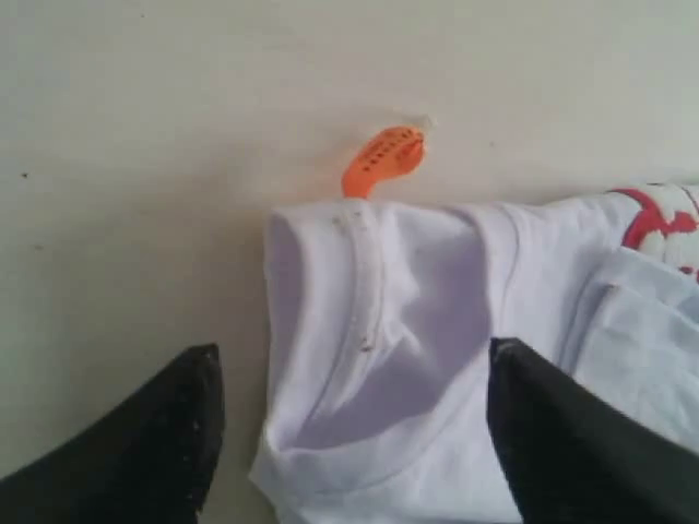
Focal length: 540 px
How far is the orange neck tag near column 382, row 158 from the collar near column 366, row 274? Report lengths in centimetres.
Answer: 5cm
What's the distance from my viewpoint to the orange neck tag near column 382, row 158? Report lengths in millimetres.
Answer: 183mm
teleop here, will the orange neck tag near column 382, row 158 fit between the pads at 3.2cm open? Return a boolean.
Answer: True
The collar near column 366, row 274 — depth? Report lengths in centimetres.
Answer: 15cm
